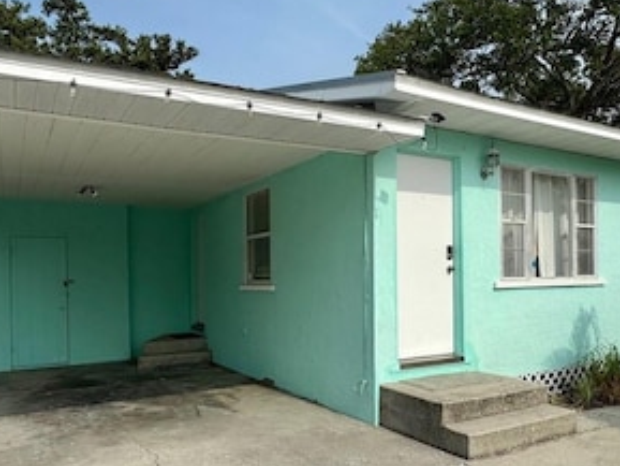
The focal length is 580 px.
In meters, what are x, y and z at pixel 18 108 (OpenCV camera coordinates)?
(-1.98, -0.84, 4.37)

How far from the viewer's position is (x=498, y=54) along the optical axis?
1641cm

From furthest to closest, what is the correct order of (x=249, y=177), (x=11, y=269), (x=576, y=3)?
1. (x=576, y=3)
2. (x=11, y=269)
3. (x=249, y=177)

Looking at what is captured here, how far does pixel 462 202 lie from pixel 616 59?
12.6 m

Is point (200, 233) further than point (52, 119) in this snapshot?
Yes

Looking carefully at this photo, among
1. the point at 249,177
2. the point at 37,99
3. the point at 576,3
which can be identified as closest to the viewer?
the point at 37,99

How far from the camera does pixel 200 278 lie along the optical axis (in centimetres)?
1014

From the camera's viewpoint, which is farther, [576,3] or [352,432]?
[576,3]

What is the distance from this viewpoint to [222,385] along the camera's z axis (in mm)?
7567

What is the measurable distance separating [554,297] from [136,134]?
15.5 feet

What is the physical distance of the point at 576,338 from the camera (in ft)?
21.5

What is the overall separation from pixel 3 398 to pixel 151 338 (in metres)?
3.11

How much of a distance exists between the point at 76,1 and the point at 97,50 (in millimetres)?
1746

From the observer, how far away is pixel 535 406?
4.96 meters

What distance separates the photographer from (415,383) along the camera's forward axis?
5257 mm

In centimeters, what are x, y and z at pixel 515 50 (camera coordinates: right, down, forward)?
(581, -504, 1592)

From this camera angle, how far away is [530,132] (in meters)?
5.83

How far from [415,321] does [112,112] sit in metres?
3.20

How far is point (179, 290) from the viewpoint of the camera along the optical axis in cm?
1050

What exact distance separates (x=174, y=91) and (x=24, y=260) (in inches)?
262

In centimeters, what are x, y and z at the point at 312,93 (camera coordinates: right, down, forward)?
(5, -119, 516)

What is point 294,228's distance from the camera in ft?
21.9
